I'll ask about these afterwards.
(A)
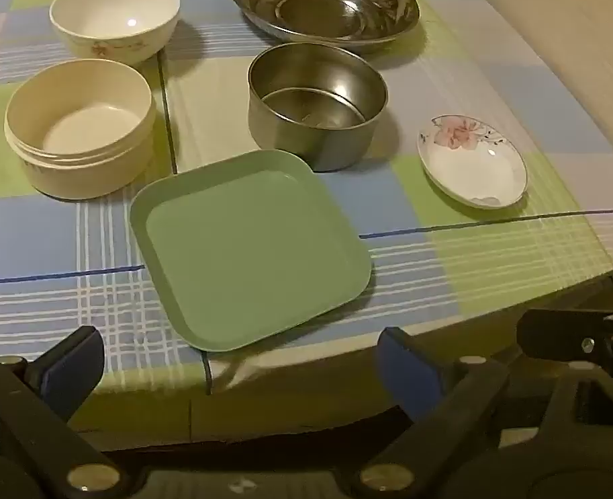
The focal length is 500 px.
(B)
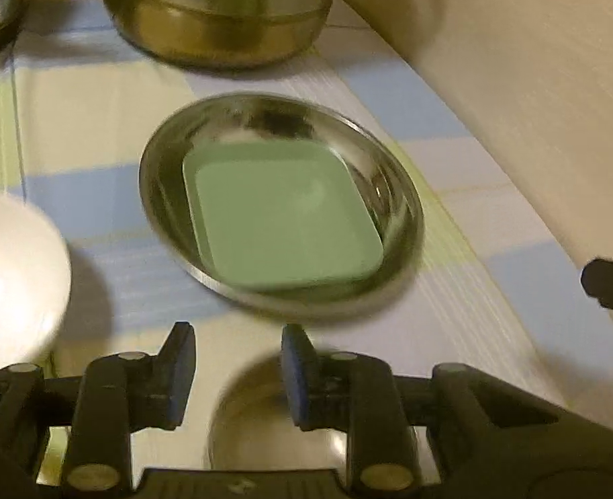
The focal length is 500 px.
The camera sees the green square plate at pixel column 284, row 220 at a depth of 0.386m.
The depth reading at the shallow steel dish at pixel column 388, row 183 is 0.404m.
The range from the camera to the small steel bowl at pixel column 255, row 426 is 0.284m.
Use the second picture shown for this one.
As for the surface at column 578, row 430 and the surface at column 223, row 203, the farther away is the surface at column 223, row 203.
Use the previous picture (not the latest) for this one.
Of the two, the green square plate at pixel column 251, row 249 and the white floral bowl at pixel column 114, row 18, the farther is the white floral bowl.
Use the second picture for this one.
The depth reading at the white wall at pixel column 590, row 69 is 0.409m.
